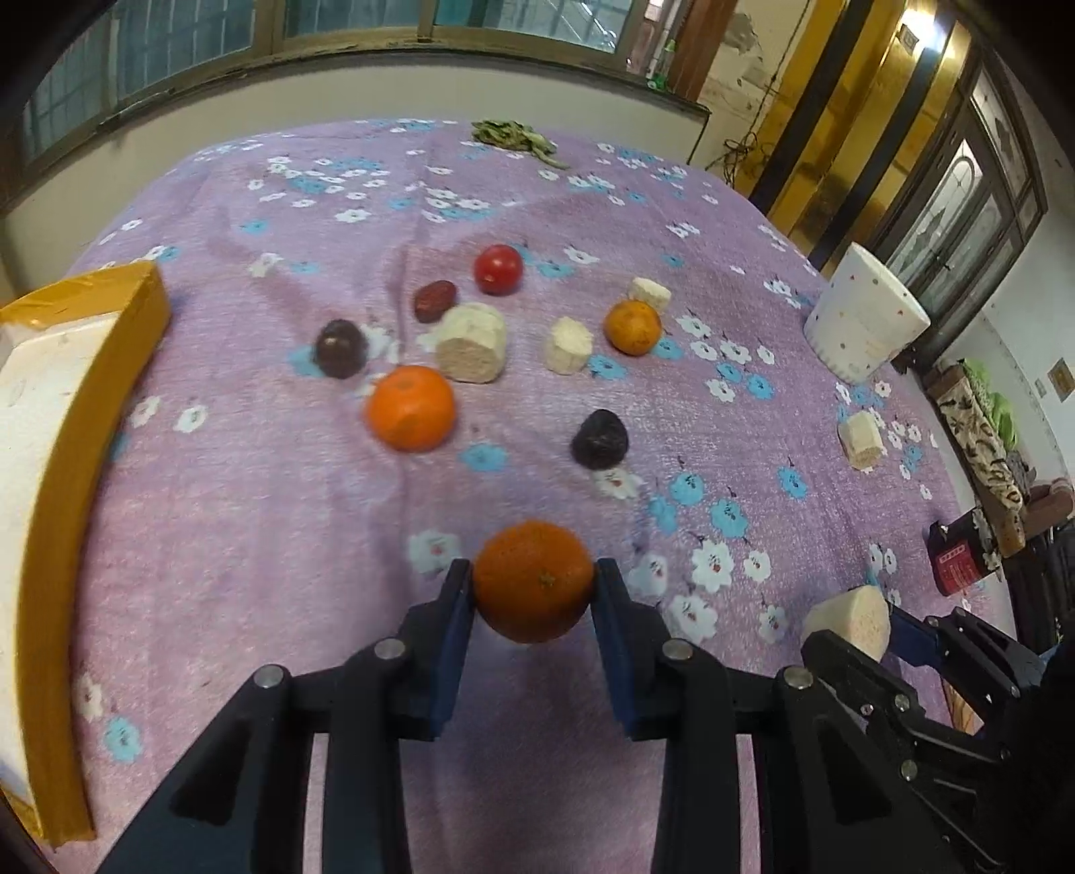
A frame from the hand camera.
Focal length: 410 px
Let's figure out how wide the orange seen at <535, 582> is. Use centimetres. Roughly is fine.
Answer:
I'd say 3 centimetres.
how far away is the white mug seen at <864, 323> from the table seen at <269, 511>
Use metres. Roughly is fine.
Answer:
Around 0.41 metres, point to point.
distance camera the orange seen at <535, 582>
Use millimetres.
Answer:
About 103 millimetres.
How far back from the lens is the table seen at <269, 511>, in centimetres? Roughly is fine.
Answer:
I'd estimate 14 centimetres.
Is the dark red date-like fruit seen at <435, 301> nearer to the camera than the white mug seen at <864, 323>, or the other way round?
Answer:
That would be the dark red date-like fruit.
